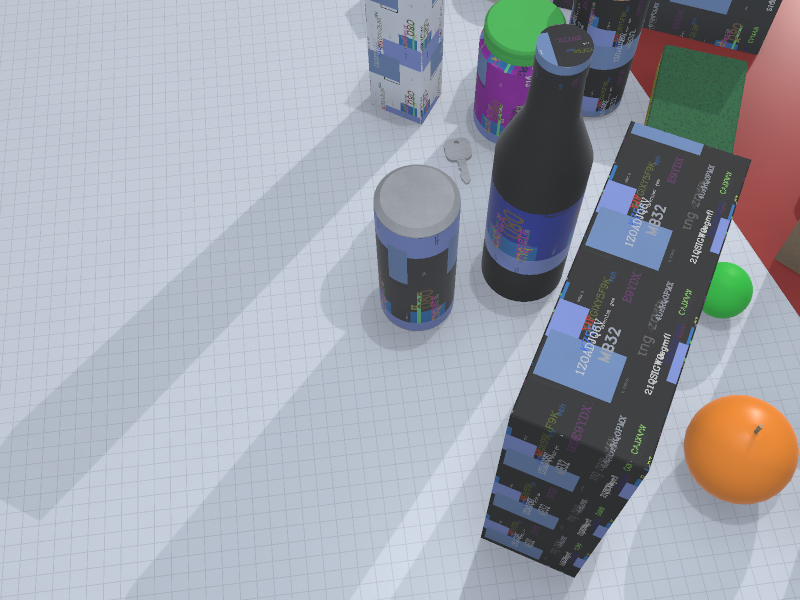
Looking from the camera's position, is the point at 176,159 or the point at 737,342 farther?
the point at 176,159

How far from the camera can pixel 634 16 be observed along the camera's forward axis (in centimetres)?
66.4

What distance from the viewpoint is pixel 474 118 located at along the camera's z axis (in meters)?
0.75

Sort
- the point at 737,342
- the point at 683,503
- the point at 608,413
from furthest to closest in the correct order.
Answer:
the point at 737,342, the point at 683,503, the point at 608,413

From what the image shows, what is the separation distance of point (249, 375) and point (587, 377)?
0.31 meters

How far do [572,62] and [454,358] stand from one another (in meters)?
0.24

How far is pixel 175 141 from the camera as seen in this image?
0.76m

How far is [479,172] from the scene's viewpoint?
0.74 metres

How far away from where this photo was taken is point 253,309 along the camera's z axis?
68.6cm

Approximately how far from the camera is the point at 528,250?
0.62m

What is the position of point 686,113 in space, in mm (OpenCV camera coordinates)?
(219, -143, 725)

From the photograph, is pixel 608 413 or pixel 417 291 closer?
pixel 608 413

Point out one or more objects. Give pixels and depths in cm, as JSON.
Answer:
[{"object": "jar", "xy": [508, 60], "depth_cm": 66.4}, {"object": "bottle", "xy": [540, 172], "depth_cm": 55.4}]

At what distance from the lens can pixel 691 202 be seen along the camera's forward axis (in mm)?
464

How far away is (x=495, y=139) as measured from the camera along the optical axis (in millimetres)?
741

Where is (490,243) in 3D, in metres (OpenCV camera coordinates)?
(0.062, -0.039, 0.648)

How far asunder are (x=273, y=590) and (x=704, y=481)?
0.908 ft

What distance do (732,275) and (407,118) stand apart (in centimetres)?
28.2
